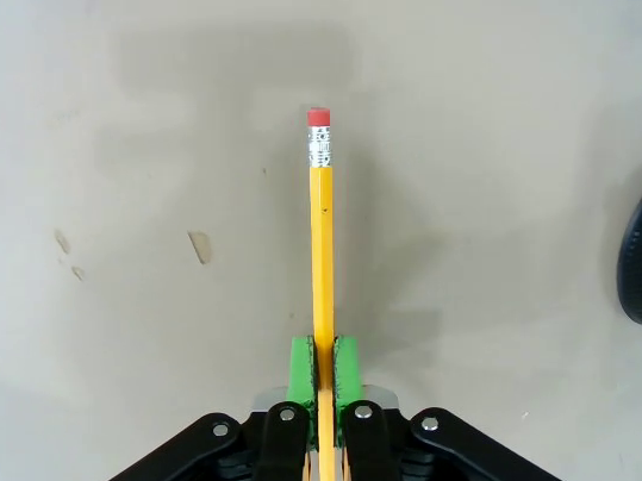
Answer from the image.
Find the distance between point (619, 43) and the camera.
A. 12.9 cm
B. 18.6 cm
A. 12.9 cm
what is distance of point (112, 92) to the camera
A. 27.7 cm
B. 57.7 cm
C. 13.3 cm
C. 13.3 cm
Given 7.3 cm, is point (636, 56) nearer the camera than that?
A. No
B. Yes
A. No
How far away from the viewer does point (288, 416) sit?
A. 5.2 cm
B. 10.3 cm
B. 10.3 cm
